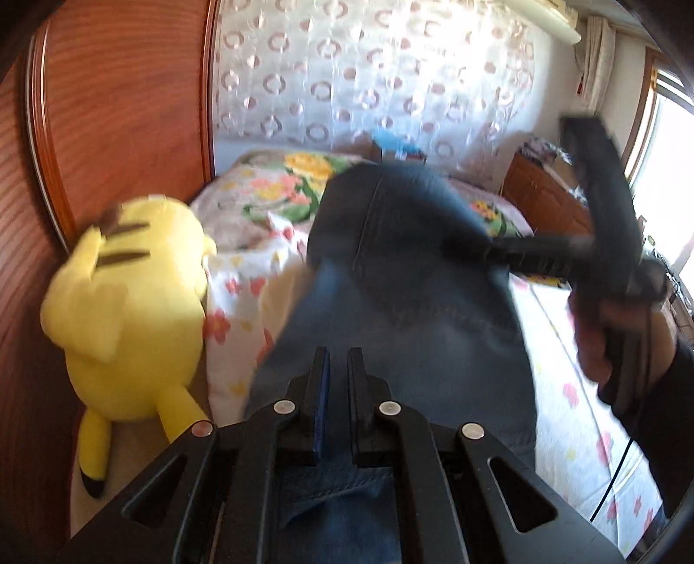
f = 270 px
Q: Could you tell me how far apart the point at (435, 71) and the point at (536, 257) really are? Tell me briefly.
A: They're about 186.5 cm apart.
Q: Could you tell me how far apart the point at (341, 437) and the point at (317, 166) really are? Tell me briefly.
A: They're about 110.0 cm apart.
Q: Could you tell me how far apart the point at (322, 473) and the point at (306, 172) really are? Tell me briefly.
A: They're about 104.6 cm apart.
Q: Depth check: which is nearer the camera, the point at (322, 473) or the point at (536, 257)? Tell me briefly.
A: The nearer one is the point at (322, 473).
